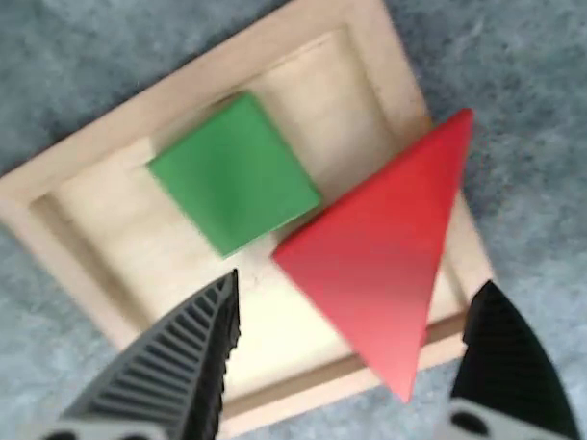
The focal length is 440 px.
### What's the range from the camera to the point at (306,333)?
18.2 cm

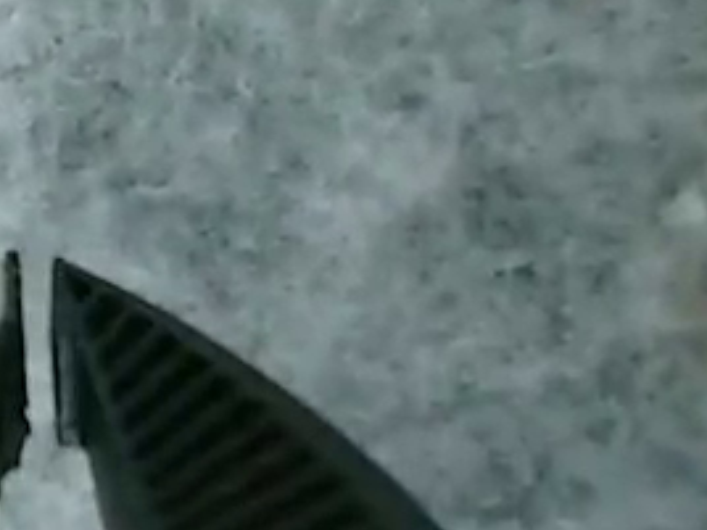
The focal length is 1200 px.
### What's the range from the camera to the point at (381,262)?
15.3 cm

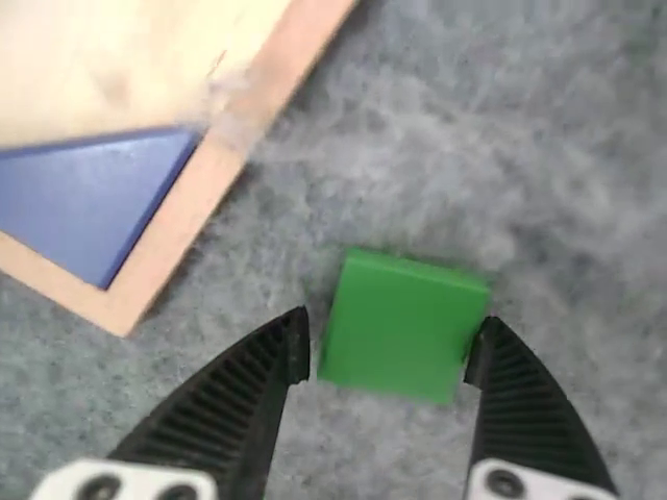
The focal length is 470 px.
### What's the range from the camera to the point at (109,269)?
12.8 cm

